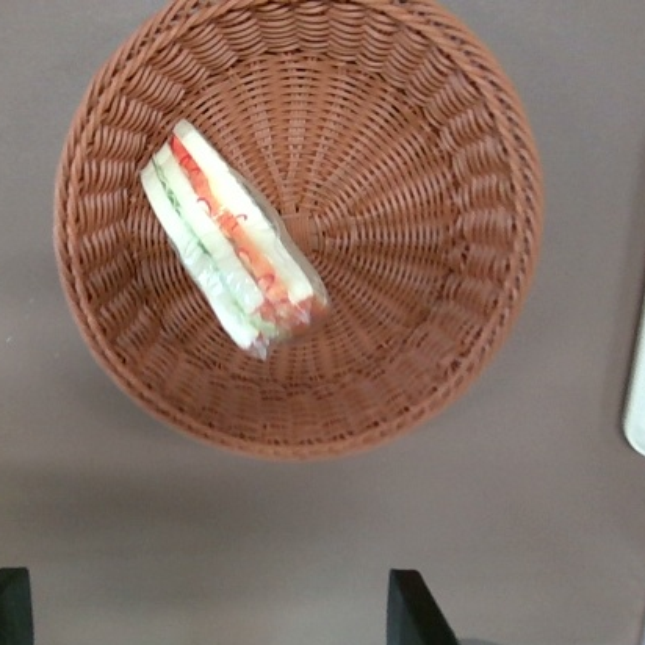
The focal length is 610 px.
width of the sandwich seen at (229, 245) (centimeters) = 5.6
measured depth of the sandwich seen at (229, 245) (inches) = 12.6
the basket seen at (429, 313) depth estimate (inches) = 16.7
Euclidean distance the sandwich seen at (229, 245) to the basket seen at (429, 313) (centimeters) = 17.1
